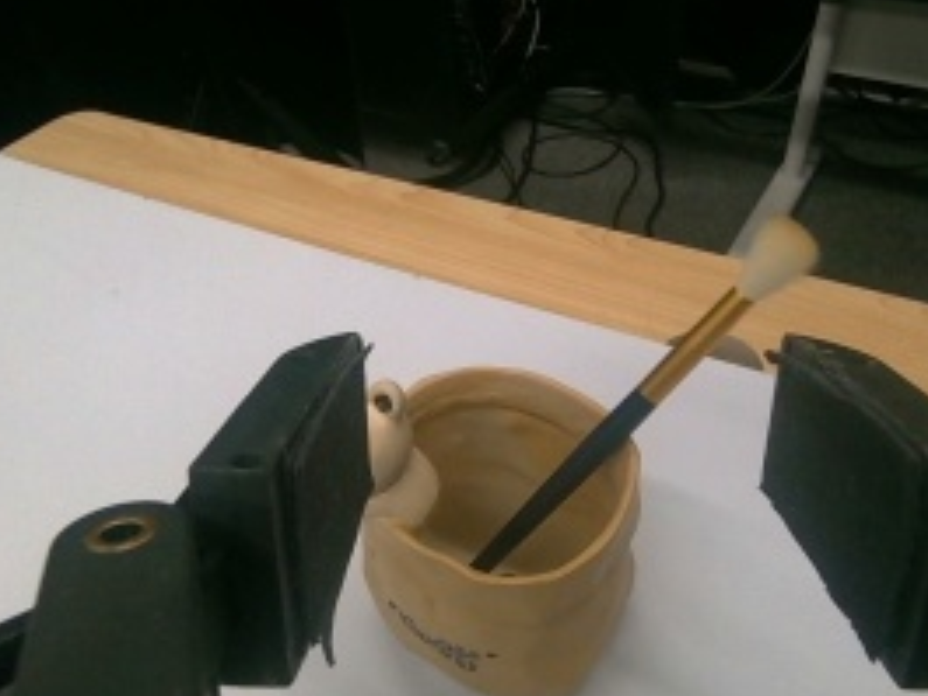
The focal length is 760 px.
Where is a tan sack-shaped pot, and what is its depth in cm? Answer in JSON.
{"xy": [513, 627], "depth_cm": 19.1}
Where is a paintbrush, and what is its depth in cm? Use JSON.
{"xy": [786, 250], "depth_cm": 16.9}
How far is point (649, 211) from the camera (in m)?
1.61
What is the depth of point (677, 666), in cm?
23.8
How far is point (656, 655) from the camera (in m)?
0.24
